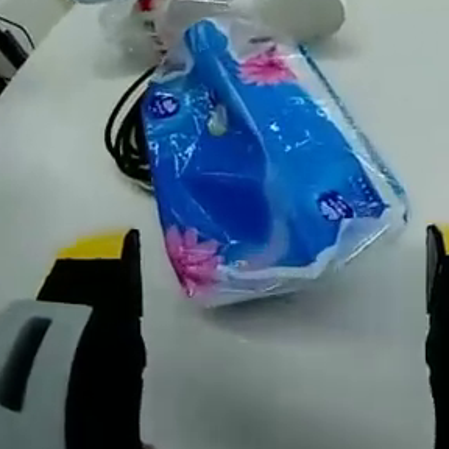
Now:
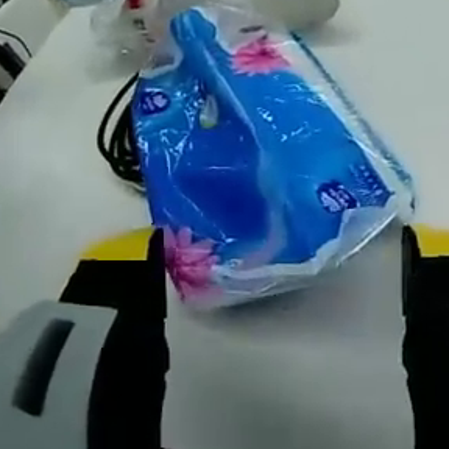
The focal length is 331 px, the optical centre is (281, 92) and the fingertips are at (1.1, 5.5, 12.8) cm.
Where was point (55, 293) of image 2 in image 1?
[33, 291]
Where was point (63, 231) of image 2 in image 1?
[63, 223]
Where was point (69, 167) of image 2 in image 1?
[71, 161]
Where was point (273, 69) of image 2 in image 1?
[281, 80]
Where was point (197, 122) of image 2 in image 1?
[205, 128]
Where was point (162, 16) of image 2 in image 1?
[173, 21]
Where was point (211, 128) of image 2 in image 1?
[220, 135]
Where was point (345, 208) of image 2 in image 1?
[342, 217]
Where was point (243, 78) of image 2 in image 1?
[252, 88]
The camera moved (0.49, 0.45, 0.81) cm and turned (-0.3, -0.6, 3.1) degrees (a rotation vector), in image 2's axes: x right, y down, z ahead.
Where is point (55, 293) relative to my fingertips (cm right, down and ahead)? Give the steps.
In image 1: (33, 291)
Lens distortion: too large to triangulate
Depth ≈ 13.9 cm
Right of the camera ≈ -13.9 cm
Down from the camera ≈ 12.4 cm
Offset = (right, down, depth) - fingertips = (-13.9, 12.4, 13.9) - (1.1, 5.5, 12.8) = (-15.0, 6.9, 1.1) cm
Would the fingertips close on that exact spot? no
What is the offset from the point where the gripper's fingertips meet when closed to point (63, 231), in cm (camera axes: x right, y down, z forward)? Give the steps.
In image 1: (63, 223)
Lens distortion: too large to triangulate
Depth ≈ 17.2 cm
Right of the camera ≈ -14.7 cm
Down from the camera ≈ 9.3 cm
Offset = (right, down, depth) - fingertips = (-14.7, 9.3, 17.2) - (1.1, 5.5, 12.8) = (-15.8, 3.8, 4.4) cm
Would the fingertips close on that exact spot? no
